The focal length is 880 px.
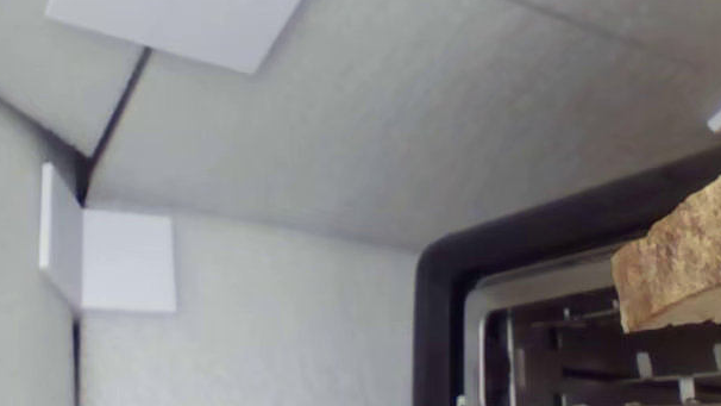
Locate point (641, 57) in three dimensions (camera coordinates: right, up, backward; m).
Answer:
(0.171, 0.088, -0.545)

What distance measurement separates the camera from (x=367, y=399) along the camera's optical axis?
0.591 m

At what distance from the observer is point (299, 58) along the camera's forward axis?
49.9cm

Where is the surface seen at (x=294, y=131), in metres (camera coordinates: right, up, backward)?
(-0.041, 0.045, -0.550)

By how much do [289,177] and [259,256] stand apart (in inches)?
2.40

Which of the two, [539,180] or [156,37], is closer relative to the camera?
[156,37]

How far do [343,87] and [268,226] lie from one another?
0.141 m

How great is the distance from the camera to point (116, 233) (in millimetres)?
558

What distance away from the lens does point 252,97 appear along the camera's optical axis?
51.9cm

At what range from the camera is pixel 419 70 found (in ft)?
1.722

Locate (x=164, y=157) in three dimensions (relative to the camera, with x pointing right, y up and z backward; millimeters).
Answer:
(-123, 28, -550)

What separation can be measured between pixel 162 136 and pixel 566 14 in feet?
0.816

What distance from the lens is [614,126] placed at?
593 mm

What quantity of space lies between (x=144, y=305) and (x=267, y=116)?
14.0cm

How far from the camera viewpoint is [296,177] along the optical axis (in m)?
0.586

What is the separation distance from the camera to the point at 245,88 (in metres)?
0.512

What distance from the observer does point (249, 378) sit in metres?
0.556

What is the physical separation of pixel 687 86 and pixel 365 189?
21.6 cm

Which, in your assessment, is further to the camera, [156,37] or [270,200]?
[270,200]

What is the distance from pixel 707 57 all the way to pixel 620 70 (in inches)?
2.11
